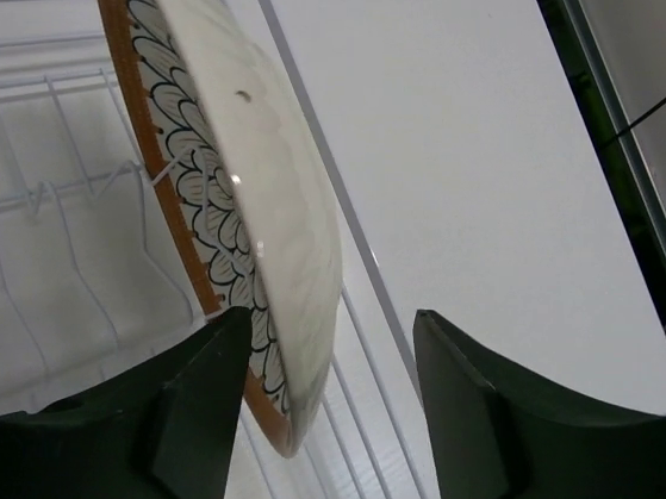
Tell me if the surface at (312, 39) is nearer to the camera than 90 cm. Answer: Yes
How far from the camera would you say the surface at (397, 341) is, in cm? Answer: 35.1 cm
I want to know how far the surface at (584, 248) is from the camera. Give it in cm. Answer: 46.8 cm
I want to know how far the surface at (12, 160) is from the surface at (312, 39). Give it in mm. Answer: 230 mm
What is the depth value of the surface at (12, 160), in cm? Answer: 26.6 cm
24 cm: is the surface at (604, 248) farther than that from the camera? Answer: Yes
